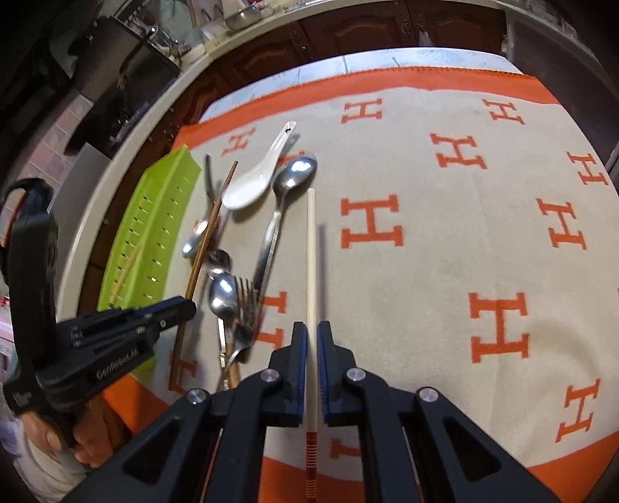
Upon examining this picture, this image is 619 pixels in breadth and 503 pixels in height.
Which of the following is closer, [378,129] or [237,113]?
[378,129]

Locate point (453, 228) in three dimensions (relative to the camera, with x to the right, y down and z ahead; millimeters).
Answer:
(102, -27, 145)

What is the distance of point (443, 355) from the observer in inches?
4.77

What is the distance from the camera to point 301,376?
0.084 meters

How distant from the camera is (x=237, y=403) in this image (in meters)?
0.064

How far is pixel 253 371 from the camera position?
16.4cm

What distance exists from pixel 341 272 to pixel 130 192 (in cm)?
51.4

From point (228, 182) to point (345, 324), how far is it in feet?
0.666

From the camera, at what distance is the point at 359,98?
0.766ft

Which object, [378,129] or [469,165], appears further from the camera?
[378,129]

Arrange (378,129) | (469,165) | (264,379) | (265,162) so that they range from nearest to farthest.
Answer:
1. (264,379)
2. (469,165)
3. (378,129)
4. (265,162)

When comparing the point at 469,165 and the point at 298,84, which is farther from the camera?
the point at 298,84

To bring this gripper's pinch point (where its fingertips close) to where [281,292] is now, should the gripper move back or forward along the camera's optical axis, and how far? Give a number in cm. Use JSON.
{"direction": "forward", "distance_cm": 5.0}

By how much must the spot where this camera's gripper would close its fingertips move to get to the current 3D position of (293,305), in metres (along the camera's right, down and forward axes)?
(-0.014, -0.008, 0.043)

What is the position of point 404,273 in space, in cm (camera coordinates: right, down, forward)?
(6.2, 0.5, 14.9)

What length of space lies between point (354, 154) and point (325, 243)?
0.095 meters

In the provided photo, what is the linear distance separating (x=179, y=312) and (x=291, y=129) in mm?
218

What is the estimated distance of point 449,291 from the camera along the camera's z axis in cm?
13.3

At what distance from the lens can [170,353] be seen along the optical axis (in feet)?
0.667

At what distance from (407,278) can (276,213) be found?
12.1 cm

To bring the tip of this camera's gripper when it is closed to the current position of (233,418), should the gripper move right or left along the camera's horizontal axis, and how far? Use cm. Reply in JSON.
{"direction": "left", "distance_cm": 2.4}

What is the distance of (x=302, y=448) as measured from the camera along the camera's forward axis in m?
0.129

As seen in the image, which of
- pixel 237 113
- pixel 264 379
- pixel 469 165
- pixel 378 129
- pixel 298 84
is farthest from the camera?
pixel 237 113

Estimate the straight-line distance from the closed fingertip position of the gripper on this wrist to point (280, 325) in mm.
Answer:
47

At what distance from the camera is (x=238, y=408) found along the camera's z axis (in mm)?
61

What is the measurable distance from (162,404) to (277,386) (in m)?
0.212

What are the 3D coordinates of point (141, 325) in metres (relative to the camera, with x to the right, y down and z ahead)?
(-0.108, 0.038, 0.121)
